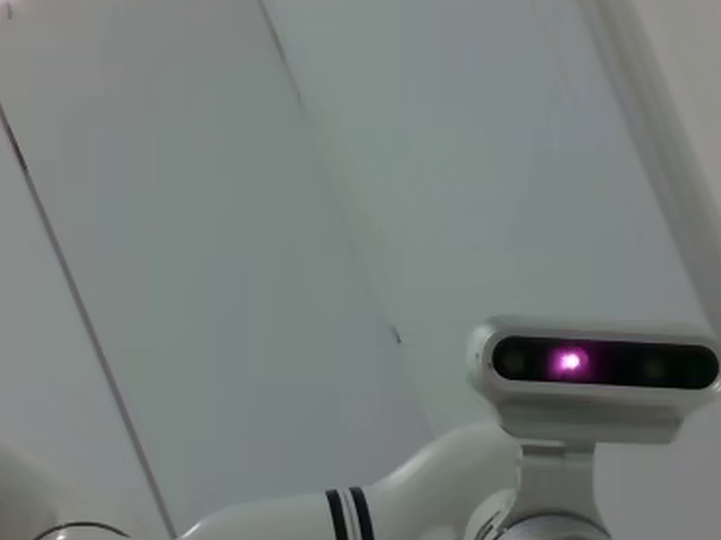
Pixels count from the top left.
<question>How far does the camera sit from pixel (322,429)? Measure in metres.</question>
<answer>1.41</answer>
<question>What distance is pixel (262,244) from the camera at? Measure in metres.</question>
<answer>1.43</answer>
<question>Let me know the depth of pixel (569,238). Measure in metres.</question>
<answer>1.37</answer>
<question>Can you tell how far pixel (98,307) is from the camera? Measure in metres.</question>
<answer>1.44</answer>
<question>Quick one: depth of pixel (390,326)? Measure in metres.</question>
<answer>1.41</answer>
